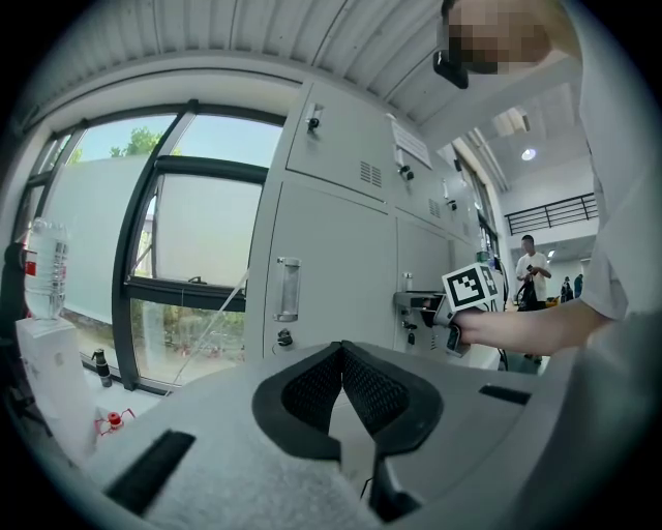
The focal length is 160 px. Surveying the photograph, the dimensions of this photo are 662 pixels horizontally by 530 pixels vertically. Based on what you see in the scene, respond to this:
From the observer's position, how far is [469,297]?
0.650 ft

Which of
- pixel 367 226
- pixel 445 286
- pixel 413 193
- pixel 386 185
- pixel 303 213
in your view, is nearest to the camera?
pixel 445 286

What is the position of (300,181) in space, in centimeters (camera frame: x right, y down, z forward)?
(-6.7, -16.6, 28.6)

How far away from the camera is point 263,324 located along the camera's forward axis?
23.5 cm

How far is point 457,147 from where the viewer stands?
9.022 ft

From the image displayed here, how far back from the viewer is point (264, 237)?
0.821 ft

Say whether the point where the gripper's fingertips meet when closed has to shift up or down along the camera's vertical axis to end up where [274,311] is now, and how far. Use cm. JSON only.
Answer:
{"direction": "down", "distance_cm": 2.4}

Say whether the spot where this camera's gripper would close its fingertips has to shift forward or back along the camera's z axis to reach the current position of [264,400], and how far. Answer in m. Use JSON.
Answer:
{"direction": "back", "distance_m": 0.063}

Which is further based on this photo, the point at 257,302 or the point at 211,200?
the point at 211,200

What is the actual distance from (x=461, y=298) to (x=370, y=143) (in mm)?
462

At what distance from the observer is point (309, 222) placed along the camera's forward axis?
28.7cm

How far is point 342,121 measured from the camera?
35.5 cm

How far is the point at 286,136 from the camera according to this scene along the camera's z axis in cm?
28.1

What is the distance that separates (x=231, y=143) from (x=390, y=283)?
57.23 inches

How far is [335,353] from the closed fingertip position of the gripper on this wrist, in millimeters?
16

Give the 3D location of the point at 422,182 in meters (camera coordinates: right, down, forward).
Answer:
(0.314, -0.293, 0.476)

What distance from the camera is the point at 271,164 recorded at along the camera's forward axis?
0.26 m

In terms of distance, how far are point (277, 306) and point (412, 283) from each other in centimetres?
33.4

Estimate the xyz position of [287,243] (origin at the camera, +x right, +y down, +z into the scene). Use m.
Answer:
(-0.082, -0.037, 0.266)

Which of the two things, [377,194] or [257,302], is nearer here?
[257,302]

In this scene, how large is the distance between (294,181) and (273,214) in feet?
0.27

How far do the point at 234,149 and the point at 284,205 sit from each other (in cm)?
119.5

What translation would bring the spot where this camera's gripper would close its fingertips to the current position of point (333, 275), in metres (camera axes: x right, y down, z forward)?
(-0.009, -0.033, 0.187)

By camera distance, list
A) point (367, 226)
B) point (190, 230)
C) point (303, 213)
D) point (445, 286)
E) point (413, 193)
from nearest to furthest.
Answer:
point (445, 286) → point (303, 213) → point (367, 226) → point (413, 193) → point (190, 230)

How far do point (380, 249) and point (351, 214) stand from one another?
10.4cm

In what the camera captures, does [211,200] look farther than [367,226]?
Yes

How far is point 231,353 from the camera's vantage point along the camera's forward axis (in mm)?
1017
